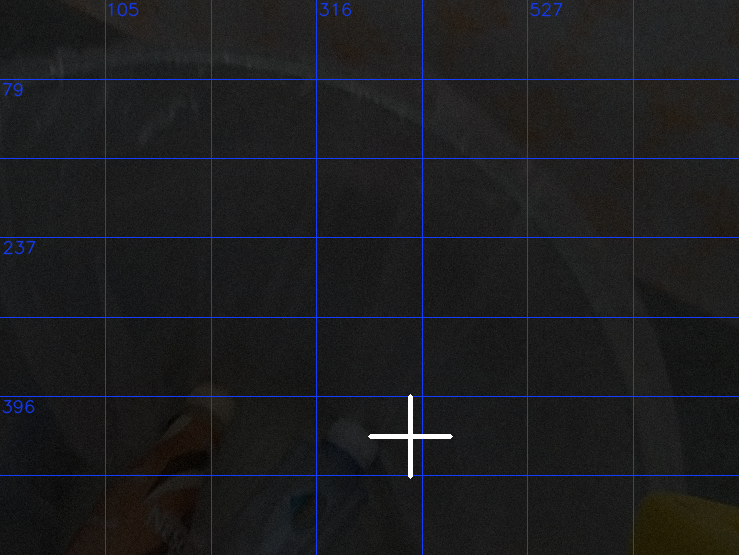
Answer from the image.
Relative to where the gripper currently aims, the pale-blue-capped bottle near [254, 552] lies 24mm left and 242mm down.
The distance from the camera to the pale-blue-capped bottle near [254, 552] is 385mm.
